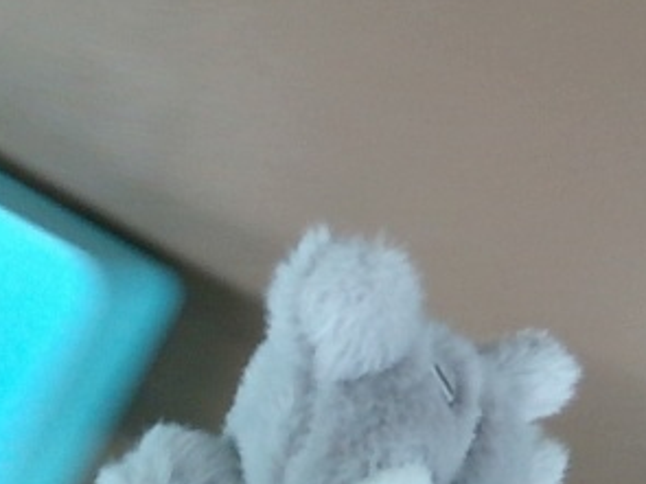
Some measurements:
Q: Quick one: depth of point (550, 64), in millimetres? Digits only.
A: 328
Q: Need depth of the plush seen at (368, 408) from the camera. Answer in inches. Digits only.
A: 5.5
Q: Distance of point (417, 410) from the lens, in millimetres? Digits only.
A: 141
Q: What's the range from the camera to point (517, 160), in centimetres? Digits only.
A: 32.9
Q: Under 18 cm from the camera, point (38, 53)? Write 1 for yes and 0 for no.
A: 0
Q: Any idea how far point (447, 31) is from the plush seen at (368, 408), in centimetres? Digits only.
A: 22.9
